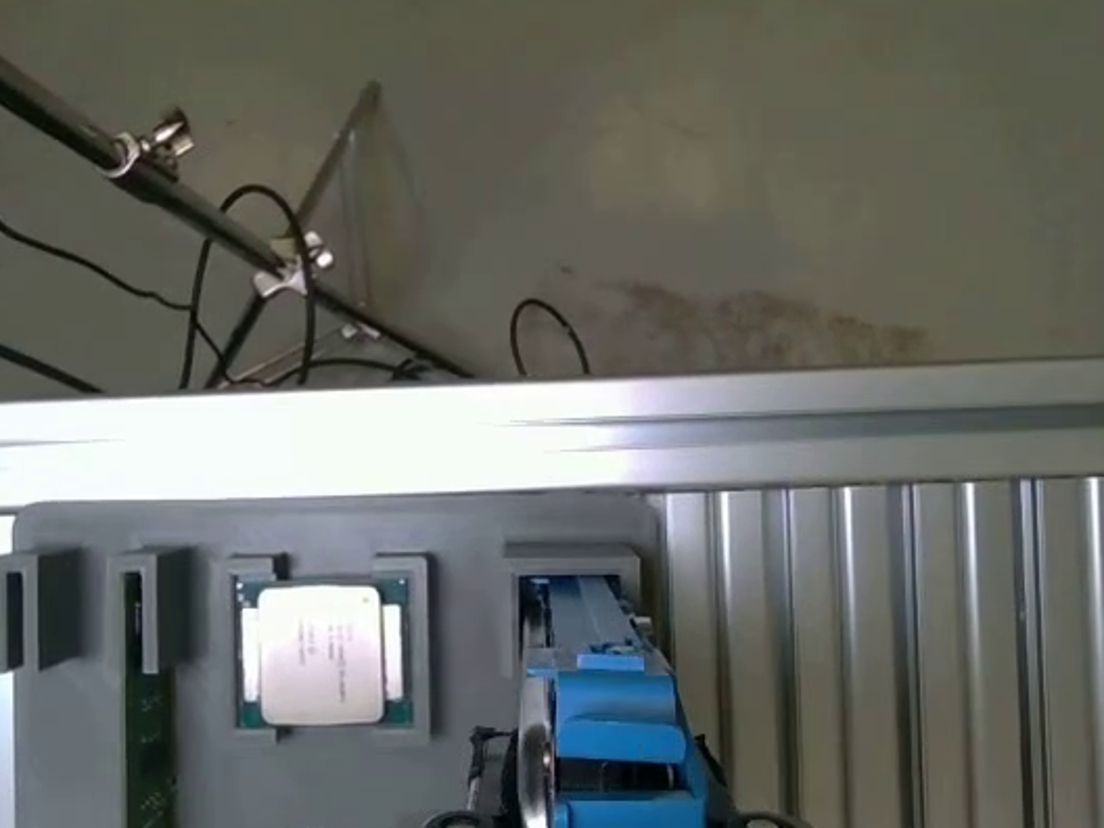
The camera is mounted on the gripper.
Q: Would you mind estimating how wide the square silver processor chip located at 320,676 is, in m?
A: I'd estimate 0.040 meters.
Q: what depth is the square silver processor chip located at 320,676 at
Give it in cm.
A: Roughly 24.8 centimeters.
